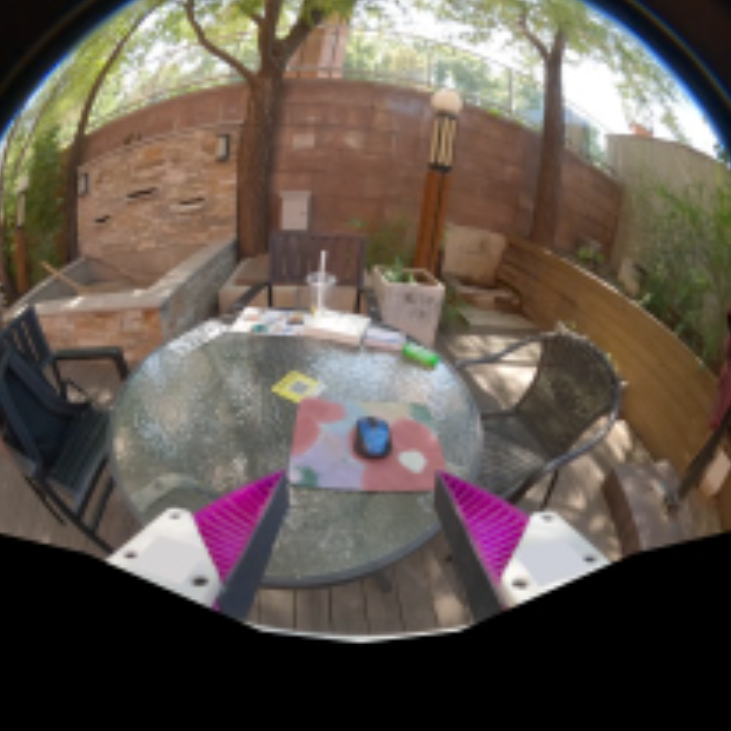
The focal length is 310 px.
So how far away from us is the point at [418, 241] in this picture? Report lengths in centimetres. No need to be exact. 242
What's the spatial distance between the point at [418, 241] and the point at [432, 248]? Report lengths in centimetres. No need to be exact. 13
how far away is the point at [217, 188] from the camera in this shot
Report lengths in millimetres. 2691
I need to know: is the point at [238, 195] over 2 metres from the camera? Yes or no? Yes
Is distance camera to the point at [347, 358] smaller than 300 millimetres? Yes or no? No
